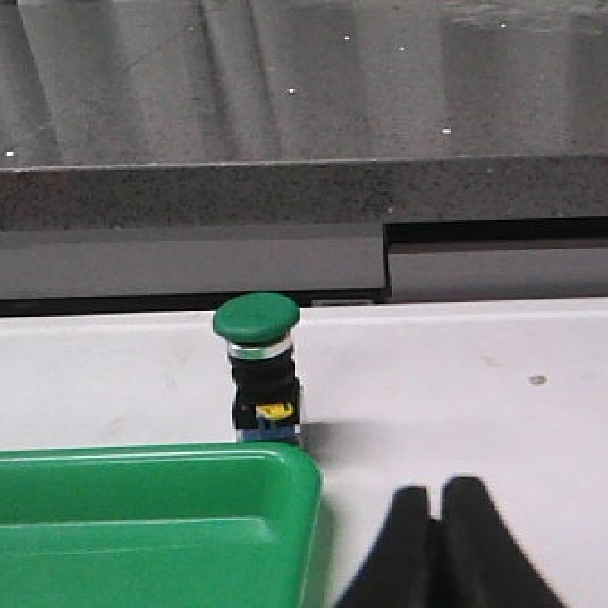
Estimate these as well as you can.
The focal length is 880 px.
To push the green tray near column 92, row 601 off the farther of the photo's left and right edges, which side of it do I poke, right or left?
A. right B. left
B.
If only the left half of the picture were blacked out, would the green tray near column 92, row 601 be mostly blacked out too?
A. no B. yes
B.
